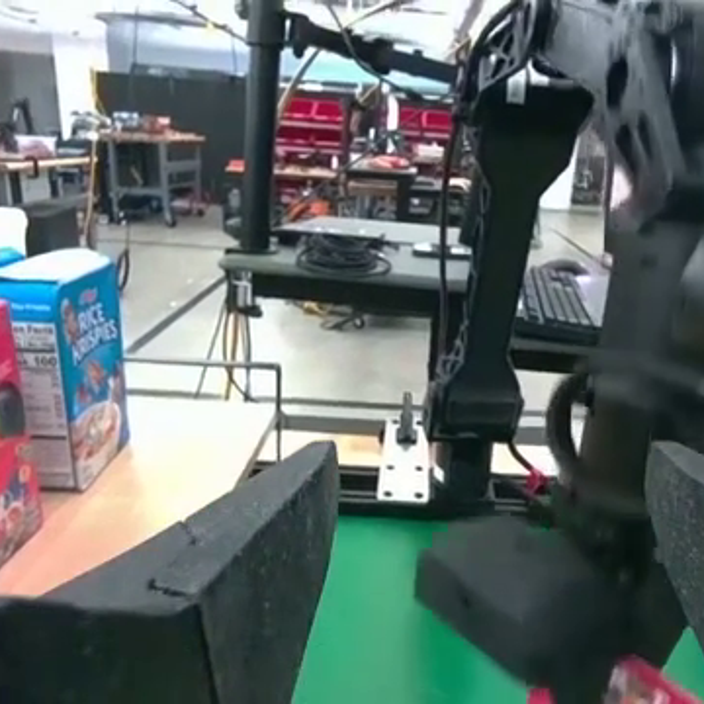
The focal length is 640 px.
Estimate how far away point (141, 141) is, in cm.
518.0
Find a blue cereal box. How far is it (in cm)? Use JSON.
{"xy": [55, 286], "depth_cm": 32.2}
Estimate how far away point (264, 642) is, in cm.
7.4
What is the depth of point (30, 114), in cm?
458.8
